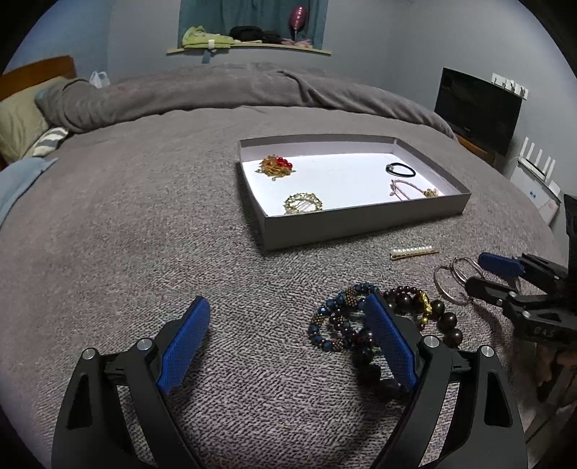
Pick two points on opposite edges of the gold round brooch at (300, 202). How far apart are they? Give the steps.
Physical size ≈ 4.1 cm
Edge pixels: (283, 205), (320, 200)
Size in the image = sqrt((320 - 283)^2 + (205 - 200)^2) = 37 px
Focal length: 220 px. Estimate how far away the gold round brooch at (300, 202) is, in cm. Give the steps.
Distance from the camera = focal length * physical size / size in the image = 220 * 4.1 / 37 = 24.4 cm
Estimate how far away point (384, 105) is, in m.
0.67
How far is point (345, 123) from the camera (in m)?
0.52
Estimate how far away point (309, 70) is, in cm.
102.0
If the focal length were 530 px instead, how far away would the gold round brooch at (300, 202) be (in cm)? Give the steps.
Distance from the camera = focal length * physical size / size in the image = 530 * 4.1 / 37 = 58.7 cm
